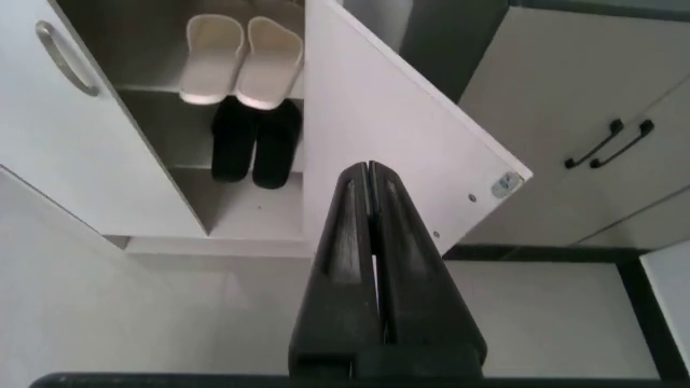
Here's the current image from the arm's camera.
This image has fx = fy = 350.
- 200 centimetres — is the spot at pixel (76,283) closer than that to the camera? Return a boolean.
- True
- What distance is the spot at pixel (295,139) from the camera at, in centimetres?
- ~78.9 centimetres
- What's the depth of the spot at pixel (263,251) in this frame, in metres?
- ~1.119 metres
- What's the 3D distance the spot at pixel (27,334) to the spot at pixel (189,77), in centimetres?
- ~97.7 centimetres
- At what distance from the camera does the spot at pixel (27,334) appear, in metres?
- ~0.988 metres
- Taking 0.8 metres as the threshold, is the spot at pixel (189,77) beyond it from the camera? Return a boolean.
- False
